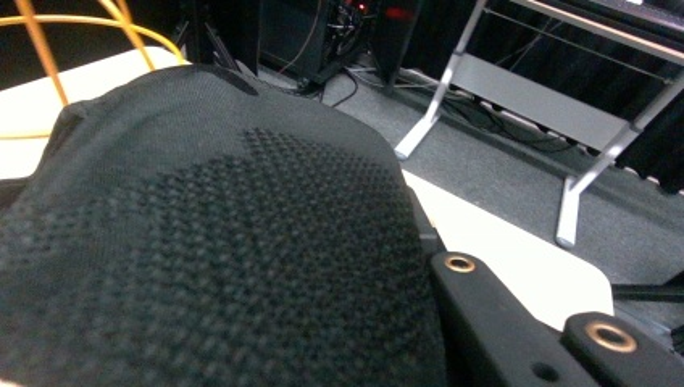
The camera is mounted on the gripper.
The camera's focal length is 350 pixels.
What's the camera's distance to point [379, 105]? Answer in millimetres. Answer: About 1832 millimetres.
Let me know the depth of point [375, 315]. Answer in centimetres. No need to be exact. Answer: About 6 centimetres from the camera.
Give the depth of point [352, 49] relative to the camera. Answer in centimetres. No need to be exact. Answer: Its depth is about 194 centimetres.
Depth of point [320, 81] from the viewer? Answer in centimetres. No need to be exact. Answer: Depth: 172 centimetres.
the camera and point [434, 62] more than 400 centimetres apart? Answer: no
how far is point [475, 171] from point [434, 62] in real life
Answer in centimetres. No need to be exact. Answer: Straight line: 71 centimetres.
